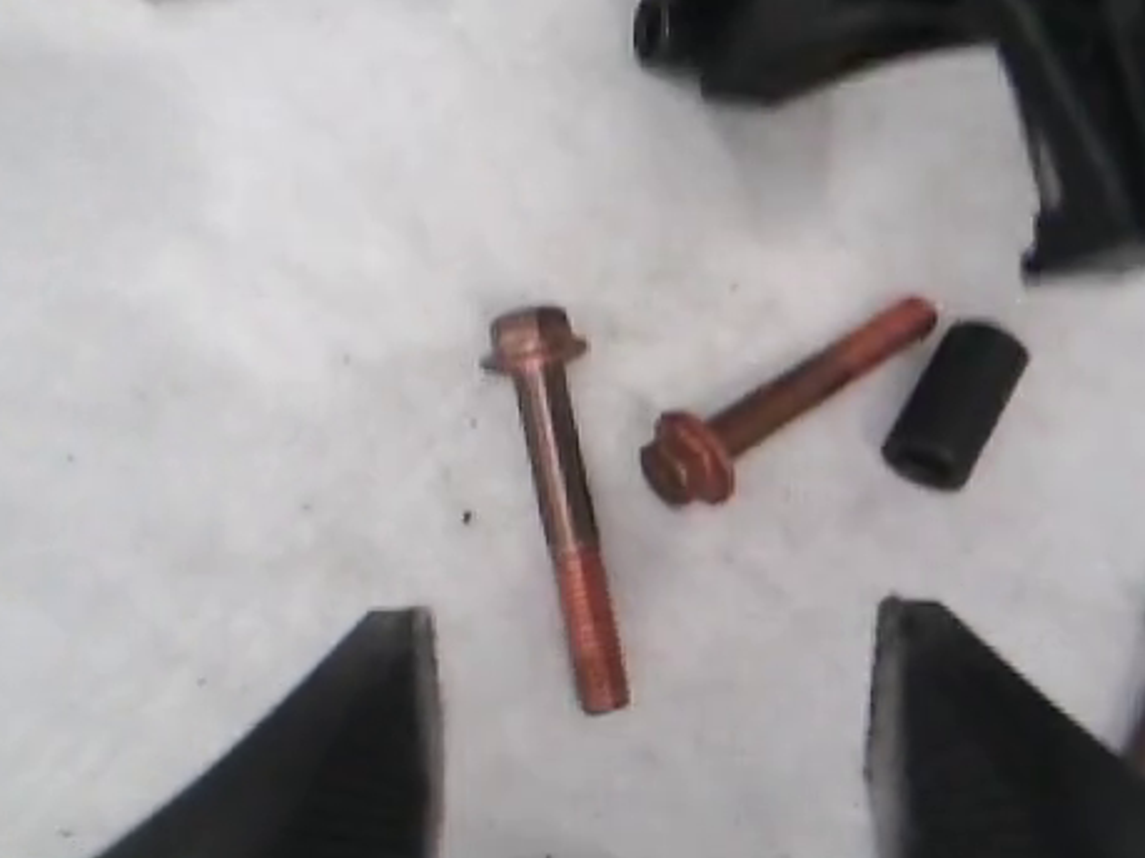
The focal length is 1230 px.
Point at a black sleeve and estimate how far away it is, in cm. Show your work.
Location: (954, 400)
Edge pixels: (914, 483), (996, 328)
Size in the image = √((996 − 914)² + (483 − 328)²) = 175 px
Real size ≈ 3.3 cm
Depth = focal length × real size / size in the image = 1230 × 3.3 / 175 = 23.2 cm
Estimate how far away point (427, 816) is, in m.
0.113
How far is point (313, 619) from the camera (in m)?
0.198
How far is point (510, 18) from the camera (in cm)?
23.9
